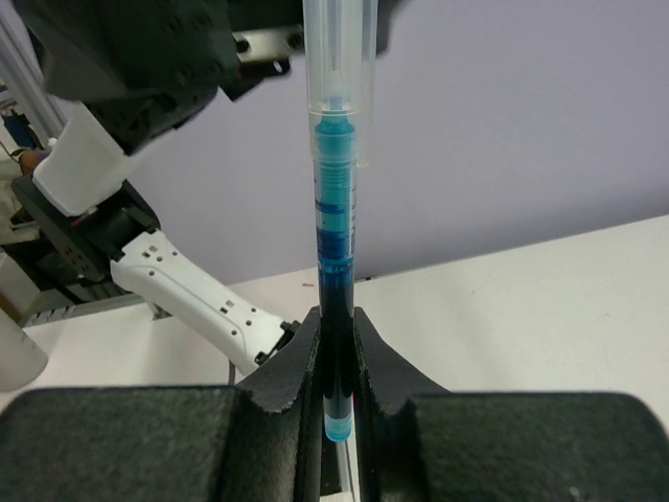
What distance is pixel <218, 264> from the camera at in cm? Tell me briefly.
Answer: 72.4 centimetres or so.
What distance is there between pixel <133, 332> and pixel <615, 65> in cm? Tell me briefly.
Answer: It comes to 87.3 centimetres.
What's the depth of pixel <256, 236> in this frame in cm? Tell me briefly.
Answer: The camera is 70.0 centimetres from pixel <256, 236>.
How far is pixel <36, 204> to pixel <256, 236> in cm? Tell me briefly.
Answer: I get 35.0 centimetres.
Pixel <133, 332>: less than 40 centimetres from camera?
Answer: Nope.
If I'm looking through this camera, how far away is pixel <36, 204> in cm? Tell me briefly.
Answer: About 38.0 centimetres from the camera.
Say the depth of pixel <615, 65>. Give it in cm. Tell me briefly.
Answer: The depth is 59.1 centimetres.
